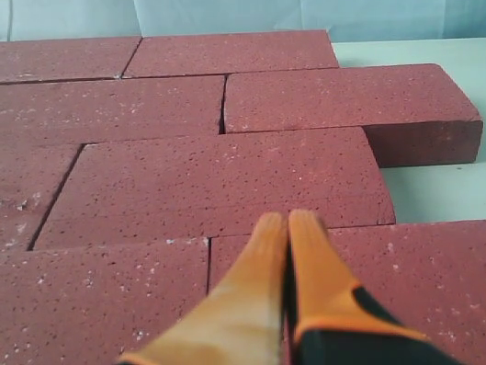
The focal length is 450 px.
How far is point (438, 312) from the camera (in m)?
0.25
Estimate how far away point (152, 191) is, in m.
0.34
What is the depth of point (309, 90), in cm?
45.9
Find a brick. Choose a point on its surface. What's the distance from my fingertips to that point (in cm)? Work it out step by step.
Where the fingertips would meet: pixel (291, 245), depth ~ 12.0 cm
Brick: pixel (417, 117), depth ~ 41.5 cm
Ahead = object depth - fingertip depth = 41.5 - 12.0 = 29.5 cm
Right of the fingertips ~ 11.4 cm
Down from the fingertips ~ -3.9 cm
Straight-line distance = sqrt(ahead**2 + right**2 + down**2) = sqrt(29.5**2 + 11.4**2 + (-3.9)**2) = 31.9 cm
